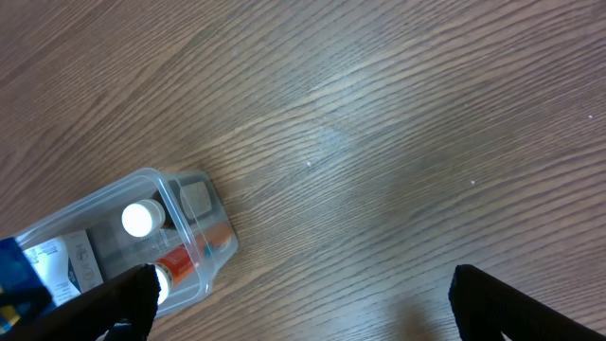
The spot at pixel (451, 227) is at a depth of 32.1 centimeters.
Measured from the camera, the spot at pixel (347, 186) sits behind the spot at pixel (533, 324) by 27.7 centimeters.
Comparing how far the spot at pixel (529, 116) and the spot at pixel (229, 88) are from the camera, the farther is the spot at pixel (229, 88).
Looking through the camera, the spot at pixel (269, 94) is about 34.6 centimeters away.
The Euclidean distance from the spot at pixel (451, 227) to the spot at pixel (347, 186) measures 11.6 centimeters.
